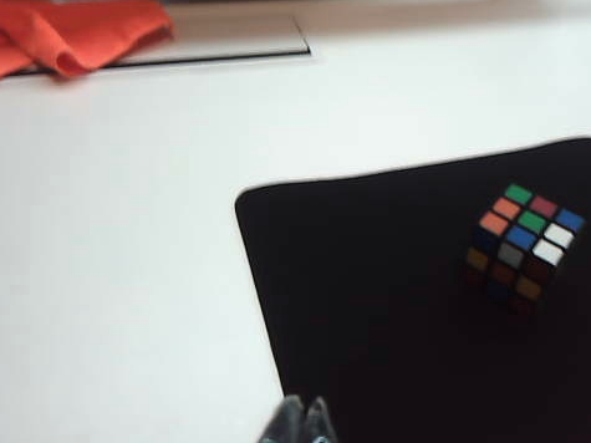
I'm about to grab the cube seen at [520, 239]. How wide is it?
57 millimetres
